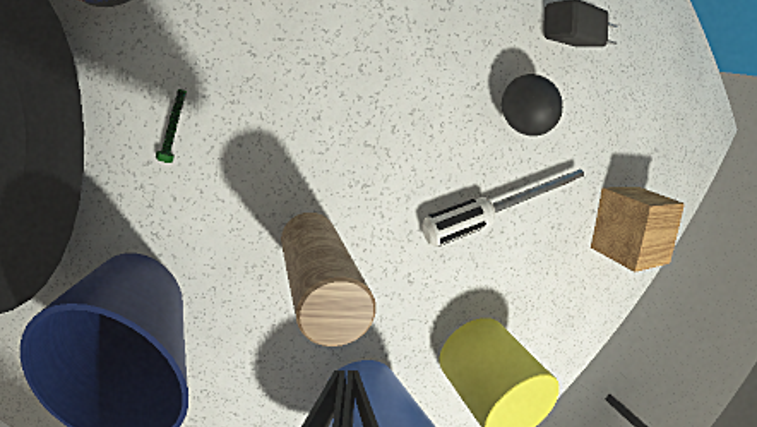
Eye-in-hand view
The screwdriver at (x=480, y=213) has a depth from the camera of 25 cm.
The arm's lateral step to align the jaws with the cylinder at (x=497, y=379) is 9 cm right.
The left/right displacement of the bolt at (x=172, y=129) relative to the tool tip is 10 cm left.
The gripper-frame vertical offset from the gripper line to the cylinder at (x=324, y=282) comes out to 1 cm up.
The distance from the fingertips to the ball at (x=531, y=105) is 18 cm.
To bring the tool in line with the screwdriver at (x=480, y=213), nudge it right.
For the fingers to line up with point (x=298, y=340), the hand should shift 4 cm left.
The lateral and vertical move bringing the gripper in line with point (x=83, y=403) is 15 cm left and 6 cm down.
